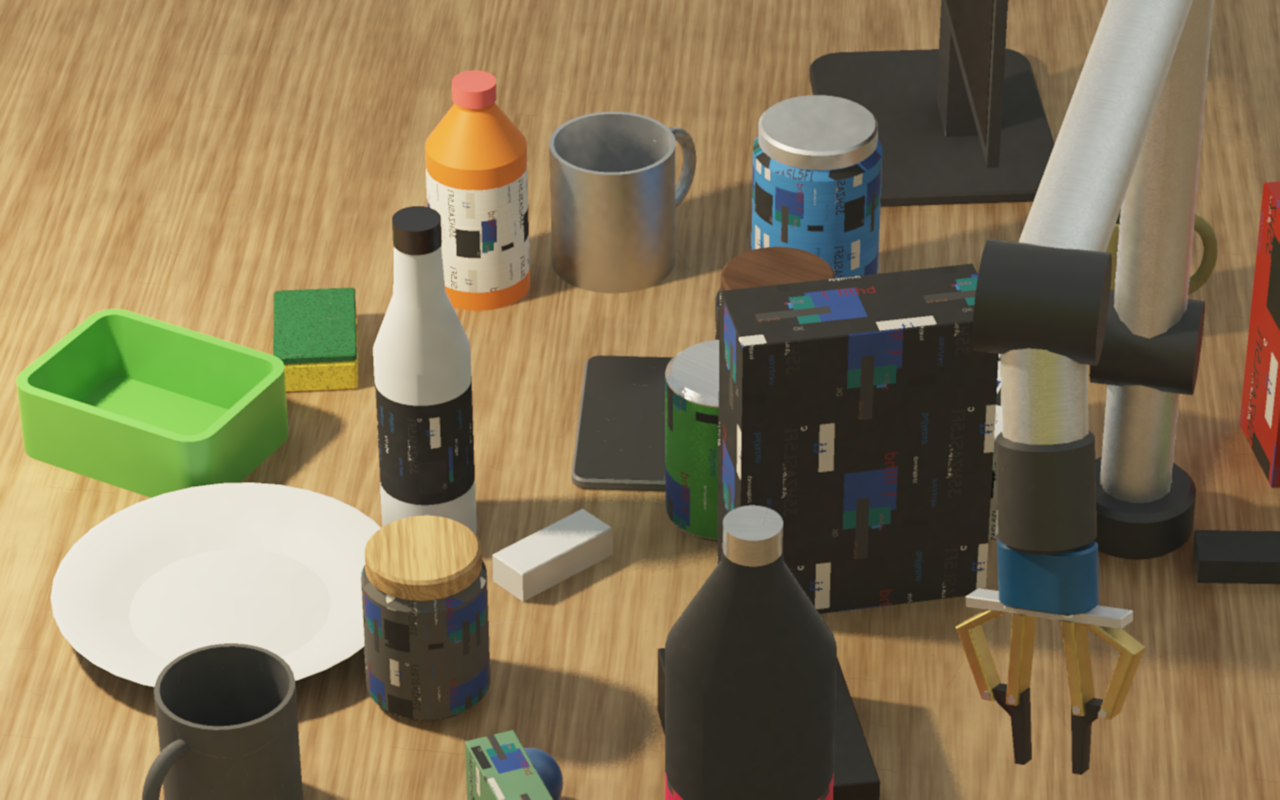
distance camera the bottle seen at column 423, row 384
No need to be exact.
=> 8 ft.
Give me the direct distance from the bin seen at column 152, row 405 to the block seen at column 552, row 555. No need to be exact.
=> They're about 1 ft apart.
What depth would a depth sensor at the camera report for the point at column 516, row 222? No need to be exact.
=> I'd estimate 9 ft.
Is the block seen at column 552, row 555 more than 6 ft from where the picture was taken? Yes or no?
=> Yes
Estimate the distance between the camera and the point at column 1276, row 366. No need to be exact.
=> Approximately 8 ft.
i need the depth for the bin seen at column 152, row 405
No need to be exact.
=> About 8 ft.
